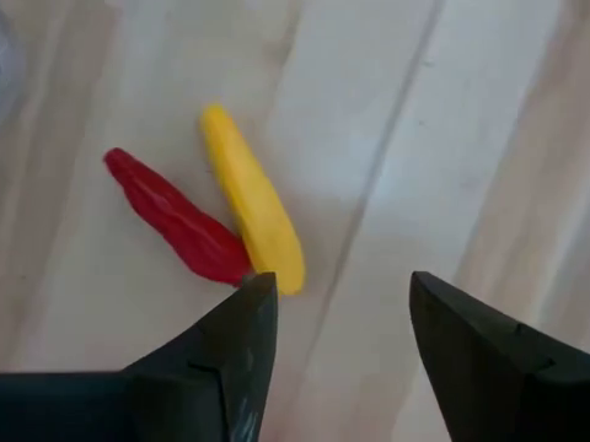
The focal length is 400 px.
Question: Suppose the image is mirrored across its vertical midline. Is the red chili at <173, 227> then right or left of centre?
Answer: Right

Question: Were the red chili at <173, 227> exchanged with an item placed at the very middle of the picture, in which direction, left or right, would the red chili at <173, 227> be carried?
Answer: Right

